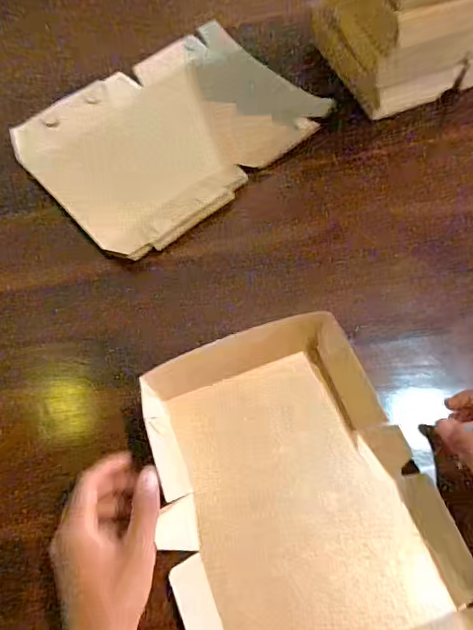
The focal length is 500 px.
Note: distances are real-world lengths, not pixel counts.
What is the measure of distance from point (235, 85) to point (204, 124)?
6.9cm

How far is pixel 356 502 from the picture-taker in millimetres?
444

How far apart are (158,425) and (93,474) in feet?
0.24

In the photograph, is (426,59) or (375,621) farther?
(426,59)

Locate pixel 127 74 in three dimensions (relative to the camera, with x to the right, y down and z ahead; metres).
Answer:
(-0.143, -0.309, 0.682)

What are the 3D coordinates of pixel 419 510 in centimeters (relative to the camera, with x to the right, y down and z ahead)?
(15.7, 16.9, 42.5)

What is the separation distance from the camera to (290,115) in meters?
0.64

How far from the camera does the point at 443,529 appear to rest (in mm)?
411

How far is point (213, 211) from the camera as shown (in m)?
0.57

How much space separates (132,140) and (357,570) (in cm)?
54.2

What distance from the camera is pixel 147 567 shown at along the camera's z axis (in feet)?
1.16

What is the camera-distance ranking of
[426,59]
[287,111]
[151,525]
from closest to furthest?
[151,525]
[426,59]
[287,111]

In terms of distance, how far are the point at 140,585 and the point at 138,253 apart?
1.084 ft

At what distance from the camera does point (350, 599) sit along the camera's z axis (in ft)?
1.38

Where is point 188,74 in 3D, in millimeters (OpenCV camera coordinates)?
(-64, -308, 683)

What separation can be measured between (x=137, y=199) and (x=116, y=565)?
40.5 centimetres

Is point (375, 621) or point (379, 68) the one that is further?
point (379, 68)

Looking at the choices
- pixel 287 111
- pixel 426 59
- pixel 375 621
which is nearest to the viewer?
pixel 375 621

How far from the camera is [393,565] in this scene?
1.393ft

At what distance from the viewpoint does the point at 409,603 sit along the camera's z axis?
1.351 feet

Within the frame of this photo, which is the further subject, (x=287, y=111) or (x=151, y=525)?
(x=287, y=111)

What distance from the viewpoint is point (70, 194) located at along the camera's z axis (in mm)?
591

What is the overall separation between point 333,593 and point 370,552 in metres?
0.05
